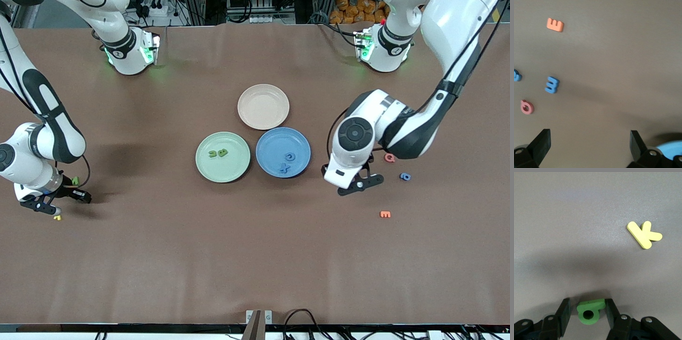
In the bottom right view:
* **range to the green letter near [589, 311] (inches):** 5.9
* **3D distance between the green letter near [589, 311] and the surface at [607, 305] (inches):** 0.9
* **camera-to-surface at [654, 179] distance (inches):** 5.5
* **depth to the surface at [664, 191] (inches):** 5.5
